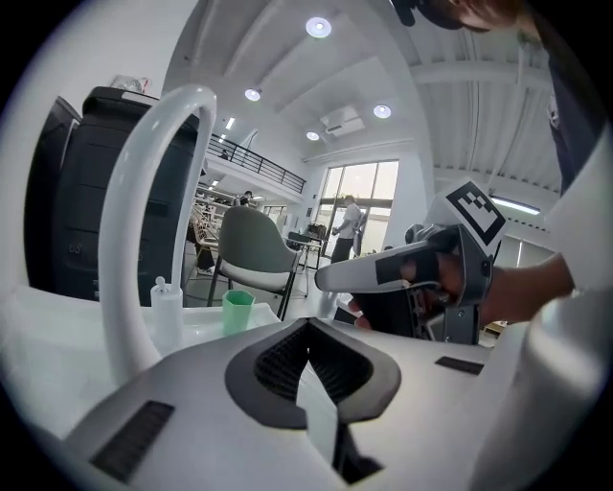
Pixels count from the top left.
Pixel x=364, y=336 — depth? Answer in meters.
0.07
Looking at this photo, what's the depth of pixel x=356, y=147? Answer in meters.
4.46
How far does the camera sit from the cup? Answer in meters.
0.25
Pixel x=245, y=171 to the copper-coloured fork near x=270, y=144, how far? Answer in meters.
Not found.
